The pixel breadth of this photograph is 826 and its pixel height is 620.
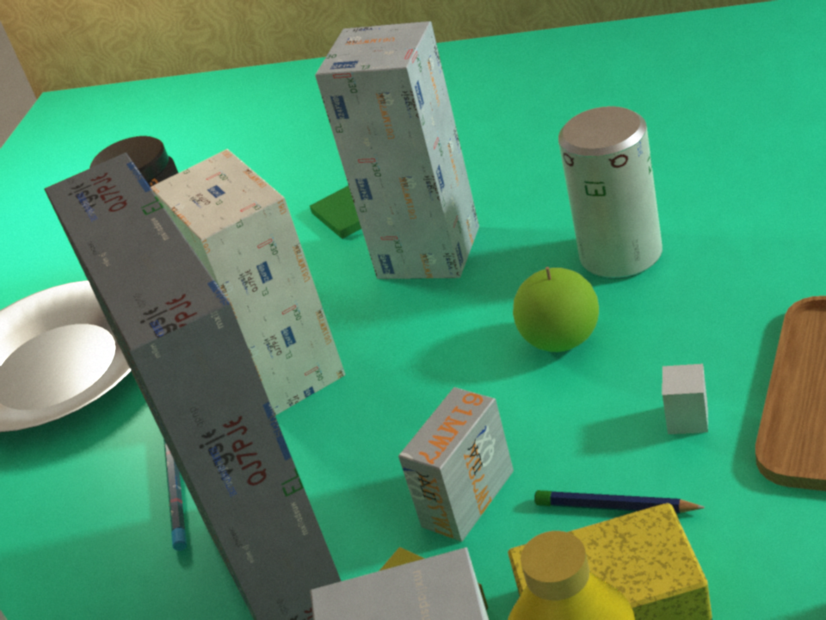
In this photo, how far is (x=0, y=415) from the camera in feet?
3.389

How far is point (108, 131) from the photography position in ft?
4.618

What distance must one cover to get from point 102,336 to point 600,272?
0.427 metres

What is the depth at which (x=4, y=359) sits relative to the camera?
3.620 ft

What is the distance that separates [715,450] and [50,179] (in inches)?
31.74

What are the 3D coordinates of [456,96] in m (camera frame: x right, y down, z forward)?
(0.044, -0.217, 1.294)

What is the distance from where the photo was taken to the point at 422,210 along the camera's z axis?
1.018 m

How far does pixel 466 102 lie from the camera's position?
128.0cm

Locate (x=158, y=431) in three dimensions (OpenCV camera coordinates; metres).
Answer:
(-0.197, 0.094, 0.988)

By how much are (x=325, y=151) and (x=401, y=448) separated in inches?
17.46

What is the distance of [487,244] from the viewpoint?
42.60 inches

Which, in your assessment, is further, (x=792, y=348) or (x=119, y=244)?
(x=792, y=348)

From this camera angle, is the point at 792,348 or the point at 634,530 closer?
the point at 634,530

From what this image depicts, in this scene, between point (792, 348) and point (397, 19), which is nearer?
point (792, 348)

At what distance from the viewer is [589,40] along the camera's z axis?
4.339 feet

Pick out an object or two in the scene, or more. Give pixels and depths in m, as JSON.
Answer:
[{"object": "plate", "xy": [55, 356], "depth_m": 1.090}, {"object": "pencil", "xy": [610, 501], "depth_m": 0.819}]

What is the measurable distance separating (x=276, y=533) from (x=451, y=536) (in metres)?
0.187

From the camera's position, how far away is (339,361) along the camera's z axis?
0.980 meters
